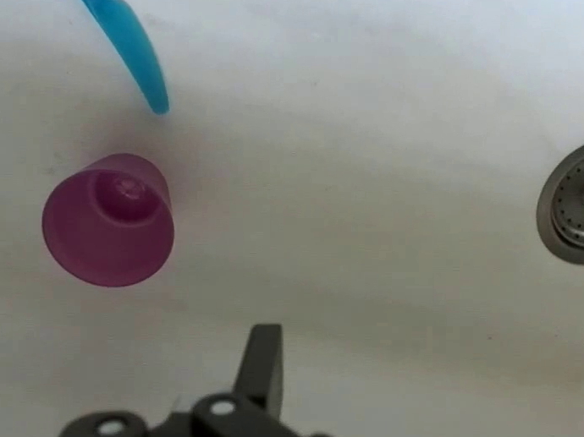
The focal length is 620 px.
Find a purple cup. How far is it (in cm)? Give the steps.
Pixel: (107, 221)
Edge pixels: (98, 160), (116, 286)
Size in pixels = √((116 − 98)² + (286 − 160)²) = 127 px
Actual size ≈ 8.7 cm
Distance from the camera = focal length × actual size ÷ size in pixels = 620 × 8.7 ÷ 127 = 42.5 cm
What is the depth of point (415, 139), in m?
0.463
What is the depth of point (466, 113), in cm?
45.9
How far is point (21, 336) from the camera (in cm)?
47.7
